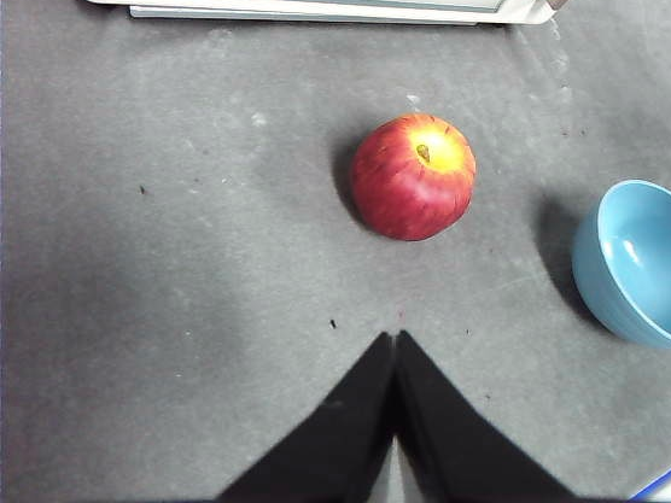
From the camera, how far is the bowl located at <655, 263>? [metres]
about 0.425 m
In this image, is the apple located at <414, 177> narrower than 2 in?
no
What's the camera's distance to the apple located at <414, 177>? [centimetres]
about 30.0 cm
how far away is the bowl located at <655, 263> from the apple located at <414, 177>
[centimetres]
about 23.5 cm
